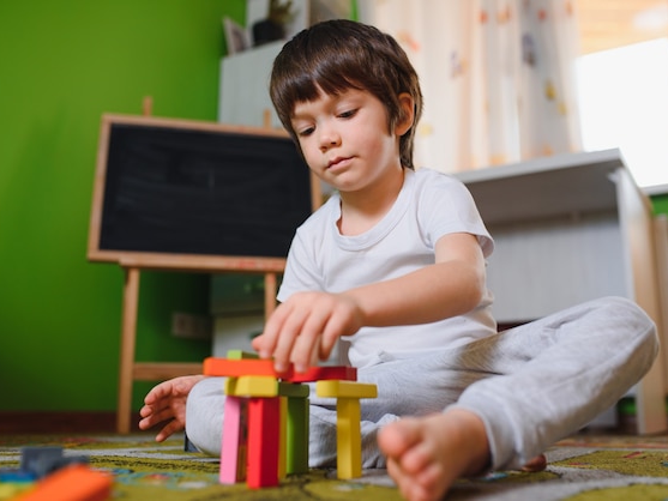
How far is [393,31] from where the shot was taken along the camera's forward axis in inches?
101

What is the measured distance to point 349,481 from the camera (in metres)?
0.58

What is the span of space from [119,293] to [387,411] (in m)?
1.40

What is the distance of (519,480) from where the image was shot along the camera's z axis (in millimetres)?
608

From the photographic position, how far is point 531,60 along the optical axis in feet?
7.53

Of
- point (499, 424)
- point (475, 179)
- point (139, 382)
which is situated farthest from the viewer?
point (139, 382)

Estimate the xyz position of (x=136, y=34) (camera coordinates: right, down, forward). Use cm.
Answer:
(-66, -72, 219)

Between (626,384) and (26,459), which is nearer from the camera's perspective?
(26,459)

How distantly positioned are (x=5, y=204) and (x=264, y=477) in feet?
4.92

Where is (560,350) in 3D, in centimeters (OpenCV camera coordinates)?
(21, 9, 61)

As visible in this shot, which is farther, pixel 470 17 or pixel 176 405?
pixel 470 17

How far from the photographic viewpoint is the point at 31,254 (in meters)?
1.80

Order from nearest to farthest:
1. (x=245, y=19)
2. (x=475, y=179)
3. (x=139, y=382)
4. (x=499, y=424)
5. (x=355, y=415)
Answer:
(x=499, y=424) → (x=355, y=415) → (x=475, y=179) → (x=139, y=382) → (x=245, y=19)

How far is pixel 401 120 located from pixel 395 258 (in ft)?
0.71

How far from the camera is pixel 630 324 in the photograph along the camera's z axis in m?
0.63

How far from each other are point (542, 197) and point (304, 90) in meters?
1.22

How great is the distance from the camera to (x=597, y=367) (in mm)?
590

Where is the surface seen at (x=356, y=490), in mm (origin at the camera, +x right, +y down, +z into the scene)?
(18, 193, 525)

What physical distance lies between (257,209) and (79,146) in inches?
22.2

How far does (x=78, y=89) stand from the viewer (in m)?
1.97

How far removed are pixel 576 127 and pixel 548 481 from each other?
182 centimetres

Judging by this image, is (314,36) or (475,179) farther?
(475,179)

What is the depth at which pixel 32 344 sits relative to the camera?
1.77m
